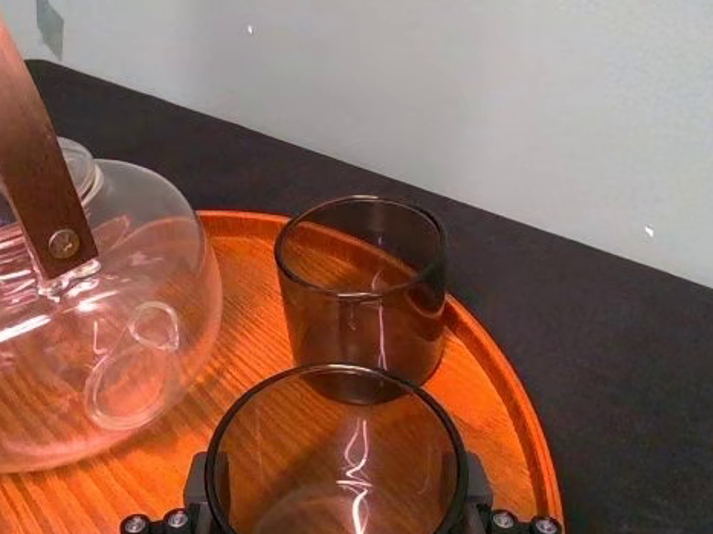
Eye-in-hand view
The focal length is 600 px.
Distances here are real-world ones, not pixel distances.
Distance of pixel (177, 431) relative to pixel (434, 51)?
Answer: 0.252 m
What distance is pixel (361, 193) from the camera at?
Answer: 0.402 m
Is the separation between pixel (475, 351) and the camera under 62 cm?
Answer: yes
